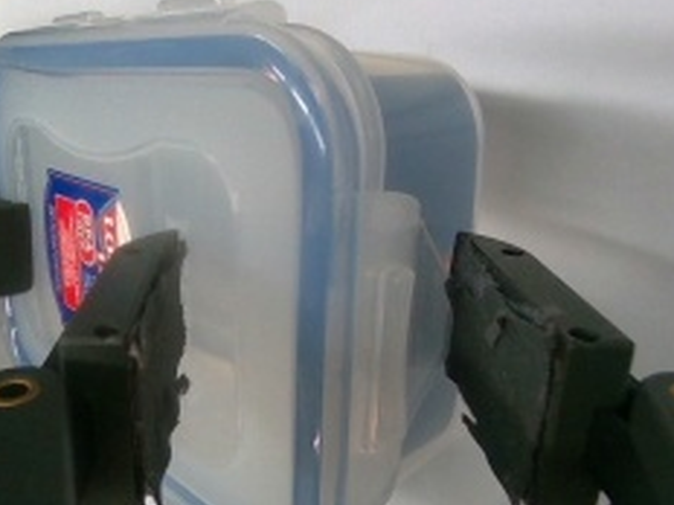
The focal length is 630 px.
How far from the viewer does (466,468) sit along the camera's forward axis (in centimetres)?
14.9

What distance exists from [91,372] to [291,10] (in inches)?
7.60

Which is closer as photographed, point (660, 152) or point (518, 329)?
point (518, 329)

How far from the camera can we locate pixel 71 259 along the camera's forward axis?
0.143 m

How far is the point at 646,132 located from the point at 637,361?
0.171ft

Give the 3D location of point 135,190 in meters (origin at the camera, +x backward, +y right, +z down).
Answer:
(-0.108, -0.036, -0.011)

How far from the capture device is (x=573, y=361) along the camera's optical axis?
7.3cm

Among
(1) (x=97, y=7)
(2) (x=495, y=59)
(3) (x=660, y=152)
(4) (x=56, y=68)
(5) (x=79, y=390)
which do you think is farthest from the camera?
(1) (x=97, y=7)

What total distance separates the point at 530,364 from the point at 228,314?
0.041 m

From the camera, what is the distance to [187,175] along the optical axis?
9.3 cm

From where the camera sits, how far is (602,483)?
0.075m

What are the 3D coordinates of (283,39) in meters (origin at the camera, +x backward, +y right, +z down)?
(-0.077, -0.007, -0.026)

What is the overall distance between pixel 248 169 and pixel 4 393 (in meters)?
0.041

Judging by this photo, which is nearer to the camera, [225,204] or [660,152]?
[225,204]

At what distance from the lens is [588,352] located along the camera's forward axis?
0.073m

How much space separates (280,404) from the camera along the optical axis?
0.282 feet

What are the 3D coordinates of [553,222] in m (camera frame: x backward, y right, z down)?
(-0.157, 0.050, -0.007)

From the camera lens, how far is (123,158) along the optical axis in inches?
4.28

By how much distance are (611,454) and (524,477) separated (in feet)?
0.035

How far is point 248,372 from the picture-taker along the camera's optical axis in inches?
3.53

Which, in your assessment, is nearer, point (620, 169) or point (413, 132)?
point (413, 132)

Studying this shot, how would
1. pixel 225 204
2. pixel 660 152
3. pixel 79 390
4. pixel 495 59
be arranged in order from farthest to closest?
pixel 495 59
pixel 660 152
pixel 225 204
pixel 79 390

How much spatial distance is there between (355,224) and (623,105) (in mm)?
107
